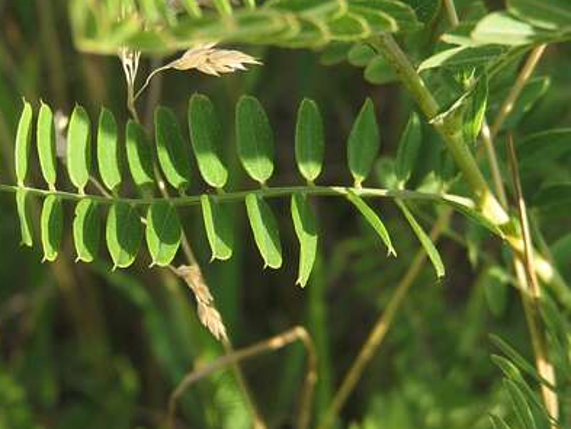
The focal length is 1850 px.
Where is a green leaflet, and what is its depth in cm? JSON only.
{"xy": [207, 140], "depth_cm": 39.3}
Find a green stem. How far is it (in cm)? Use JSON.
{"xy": [241, 194], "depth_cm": 38.4}
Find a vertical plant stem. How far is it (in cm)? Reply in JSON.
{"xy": [535, 303], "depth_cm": 41.1}
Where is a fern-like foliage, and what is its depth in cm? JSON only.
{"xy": [179, 182], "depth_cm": 39.4}
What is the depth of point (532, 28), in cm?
32.7
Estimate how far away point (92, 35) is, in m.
0.287
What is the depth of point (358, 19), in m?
0.317
